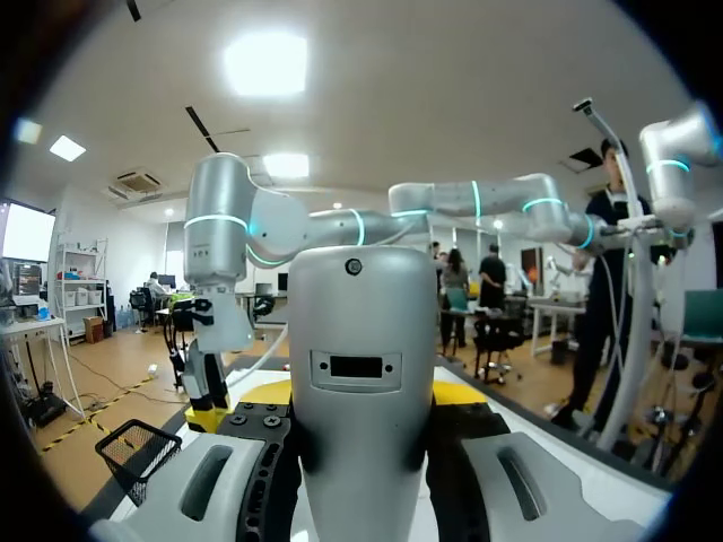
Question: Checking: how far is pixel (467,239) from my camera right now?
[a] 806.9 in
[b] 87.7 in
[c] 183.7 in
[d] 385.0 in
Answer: [c]

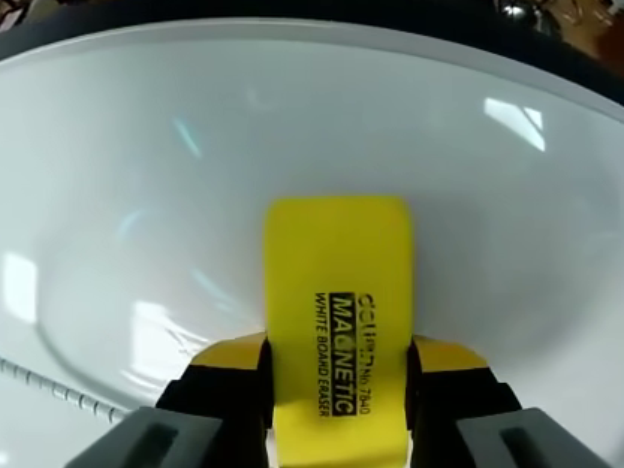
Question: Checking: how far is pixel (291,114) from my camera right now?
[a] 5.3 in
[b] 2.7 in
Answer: [a]

